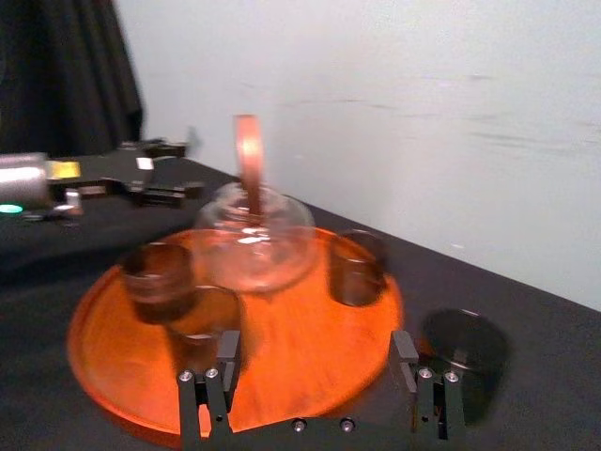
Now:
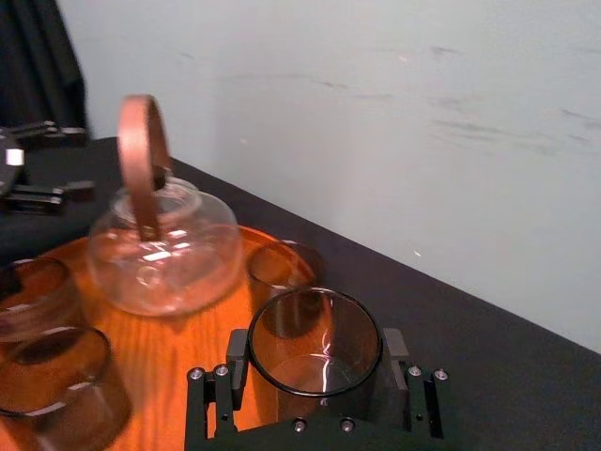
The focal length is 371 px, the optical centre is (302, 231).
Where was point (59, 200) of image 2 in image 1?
[182, 195]
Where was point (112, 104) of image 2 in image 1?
[169, 129]
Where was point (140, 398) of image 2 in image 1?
[251, 348]
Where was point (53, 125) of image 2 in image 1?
[164, 140]
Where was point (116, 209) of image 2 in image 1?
[220, 204]
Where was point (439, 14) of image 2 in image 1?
[476, 50]
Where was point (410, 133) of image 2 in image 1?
[451, 144]
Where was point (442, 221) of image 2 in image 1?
[480, 216]
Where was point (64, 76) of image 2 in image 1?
[128, 106]
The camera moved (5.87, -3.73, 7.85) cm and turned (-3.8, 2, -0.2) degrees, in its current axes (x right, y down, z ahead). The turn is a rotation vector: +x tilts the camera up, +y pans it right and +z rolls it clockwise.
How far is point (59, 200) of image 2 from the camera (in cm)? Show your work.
In image 1: (182, 195)
Lens distortion: small
Corrected for the turn = (182, 195) rotated by (3.8, -2, 0.2) degrees = (167, 169)
Disparity in x = 167 − 59 = 108 px
Pixels from centre = 167 − 302 = -135 px
Depth = (focal length × move right − pixels from centre × move ahead) ÷ disparity = (371 × 5.87 − (-135) × 7.85) ÷ 108 = (2177.77 − (-1059.75)) ÷ 108 = 3237.52 ÷ 108 = 30.0 cm
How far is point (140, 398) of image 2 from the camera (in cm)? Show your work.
In image 1: (251, 348)
Lens distortion: small
Corrected for the turn = (251, 348) rotated by (3.8, -2, 0.2) degrees = (238, 322)
Disparity in x = 238 − 140 = 98 px
Pixels from centre = 238 − 302 = -64 px
Depth = (focal length × move right − pixels from centre × move ahead) ÷ disparity = (371 × 5.87 − (-64) × 7.85) ÷ 98 = (2177.77 − (-502.4)) ÷ 98 = 2680.17 ÷ 98 = 27.3 cm
